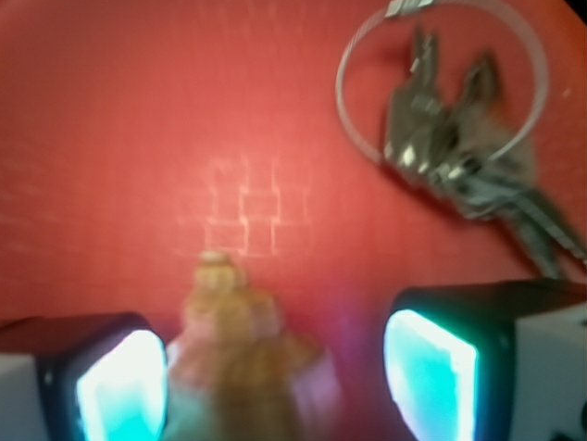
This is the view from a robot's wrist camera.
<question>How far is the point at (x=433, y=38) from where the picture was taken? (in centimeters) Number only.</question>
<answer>8.6</answer>
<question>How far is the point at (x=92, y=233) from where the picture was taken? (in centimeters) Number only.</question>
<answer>7.7</answer>
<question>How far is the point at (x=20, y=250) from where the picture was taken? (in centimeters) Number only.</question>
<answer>7.6</answer>
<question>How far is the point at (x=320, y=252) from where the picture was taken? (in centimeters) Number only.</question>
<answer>7.8</answer>
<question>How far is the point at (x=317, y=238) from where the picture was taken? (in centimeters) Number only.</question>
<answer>7.8</answer>
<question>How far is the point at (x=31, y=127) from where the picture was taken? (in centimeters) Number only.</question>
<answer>8.3</answer>
